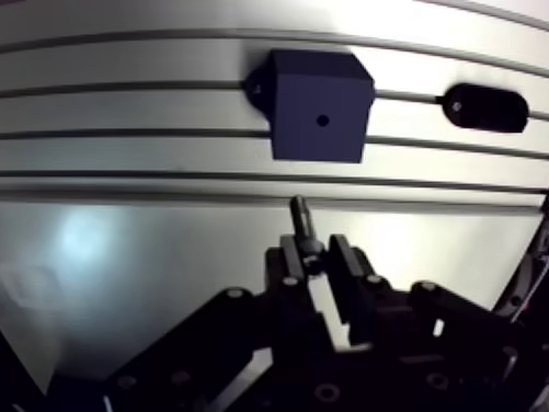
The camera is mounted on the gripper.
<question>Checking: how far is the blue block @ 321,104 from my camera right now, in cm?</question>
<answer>about 31.2 cm</answer>
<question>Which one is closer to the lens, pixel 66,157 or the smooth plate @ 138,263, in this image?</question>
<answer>pixel 66,157</answer>
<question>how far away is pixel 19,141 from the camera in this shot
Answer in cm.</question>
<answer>about 39.0 cm</answer>
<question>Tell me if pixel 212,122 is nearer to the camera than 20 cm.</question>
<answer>no</answer>
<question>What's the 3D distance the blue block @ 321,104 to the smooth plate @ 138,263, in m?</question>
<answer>about 0.305 m</answer>
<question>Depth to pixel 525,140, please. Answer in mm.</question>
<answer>about 413 mm</answer>
